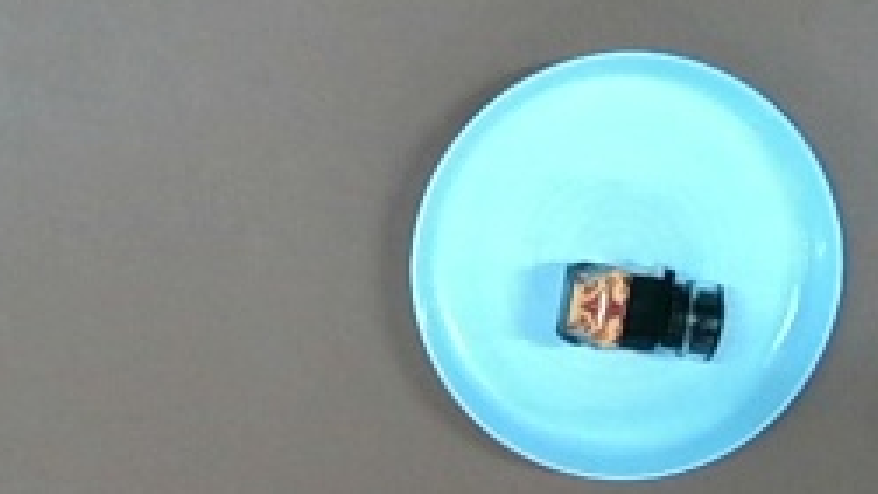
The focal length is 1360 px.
<question>Point to a light blue plate.</question>
<answer>(624, 141)</answer>
